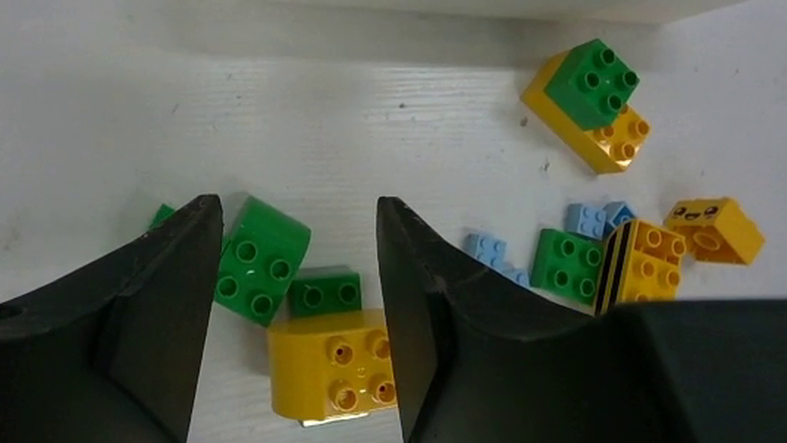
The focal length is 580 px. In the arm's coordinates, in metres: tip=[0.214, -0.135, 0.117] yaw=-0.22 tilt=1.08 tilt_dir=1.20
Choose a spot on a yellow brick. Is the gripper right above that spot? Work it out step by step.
Yellow brick: at (608, 148)
Where the gripper would land: (255, 223)
Gap right in the image ≈ 0.183 m
Gap up in the image ≈ 0.039 m
Image right, in the arm's axes = (cos(yaw), sin(yaw)) = (cos(-0.22), sin(-0.22)) = (0.976, -0.218)
Image up, in the arm's axes = (-sin(yaw), cos(yaw)) = (0.218, 0.976)
Move = gap right * image right + gap up * image up = 0.183 * (0.976, -0.218) + 0.039 * (0.218, 0.976) = (0.187, -0.002) m
Target = tip + move = (0.214, -0.135) + (0.187, -0.002) = (0.401, -0.137) m
Distance to move = sqrt(0.187^2 + (-0.002)^2) = 0.187 m
Lined up (within 0.02 m)? 0.187 >= 0.02, so no
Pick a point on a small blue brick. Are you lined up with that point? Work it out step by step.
Small blue brick: at (585, 219)
Where the gripper would land: (255, 223)
Gap right in the image ≈ 0.175 m
Gap up in the image ≈ 0.003 m
Image right, in the arm's axes = (cos(yaw), sin(yaw)) = (cos(-0.22), sin(-0.22)) = (0.976, -0.218)
Image up, in the arm's axes = (-sin(yaw), cos(yaw)) = (0.218, 0.976)
Move = gap right * image right + gap up * image up = 0.175 * (0.976, -0.218) + 0.003 * (0.218, 0.976) = (0.171, -0.035) m
Target = tip + move = (0.214, -0.135) + (0.171, -0.035) = (0.385, -0.170) m
Distance to move = sqrt(0.171^2 + (-0.035)^2) = 0.175 m
Lined up (within 0.02 m)? 0.175 >= 0.02, so no
